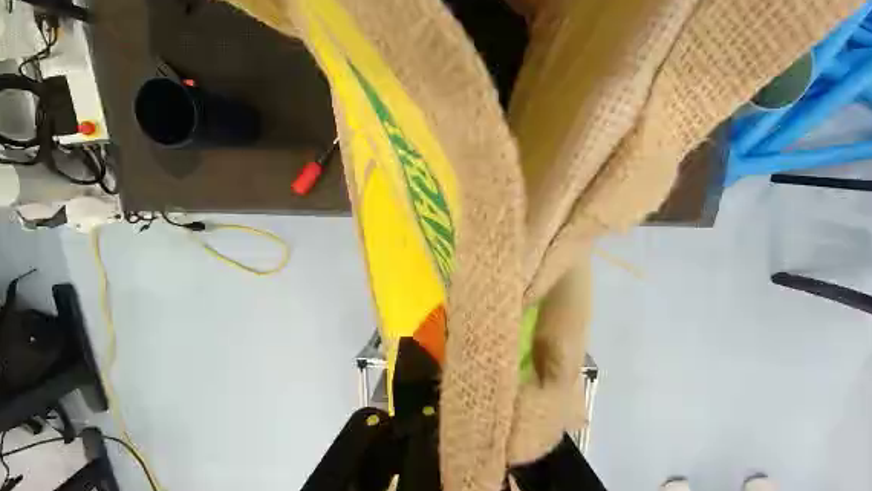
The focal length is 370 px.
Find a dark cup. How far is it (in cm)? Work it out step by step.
Position in the image: (178, 113)
Edge pixels: (135, 113), (257, 113)
Apparent size = 257 − 135 = 122 px
True size ≈ 17.8 cm
Distance from the camera = focal length × true size ÷ apparent size = 370 × 17.8 ÷ 122 = 54.0 cm
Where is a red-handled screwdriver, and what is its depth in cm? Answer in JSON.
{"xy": [306, 179], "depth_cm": 64.5}
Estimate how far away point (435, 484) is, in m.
0.10
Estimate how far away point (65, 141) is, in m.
0.80
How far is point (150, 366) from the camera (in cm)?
157.8
